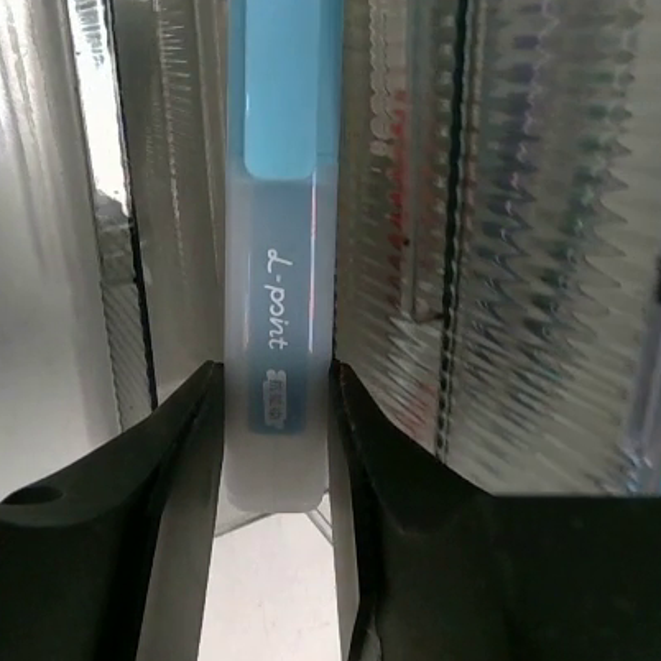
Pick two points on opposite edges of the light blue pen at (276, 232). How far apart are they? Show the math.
Real size ≈ 2.4 cm
Edges: (225, 231), (334, 234)
Size in pixels = √((334 - 225)² + (234 - 231)²) = 109 px
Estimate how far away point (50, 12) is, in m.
0.177
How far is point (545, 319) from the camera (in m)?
0.107
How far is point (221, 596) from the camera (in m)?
0.279
